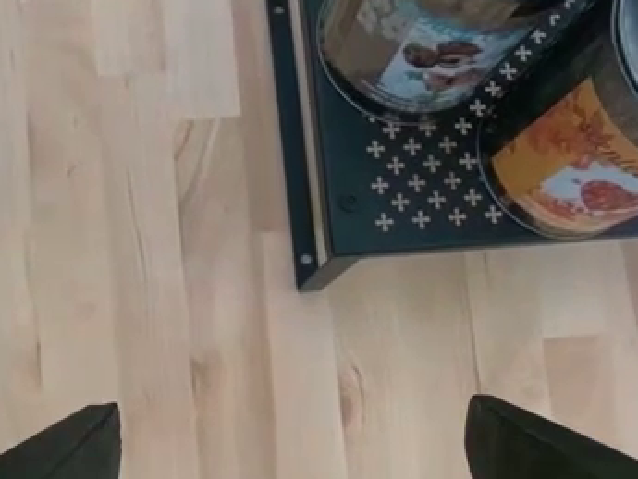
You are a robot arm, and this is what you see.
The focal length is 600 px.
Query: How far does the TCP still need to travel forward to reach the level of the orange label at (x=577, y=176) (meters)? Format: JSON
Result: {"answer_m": 0.117}
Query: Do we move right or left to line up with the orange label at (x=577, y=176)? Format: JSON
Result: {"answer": "right"}
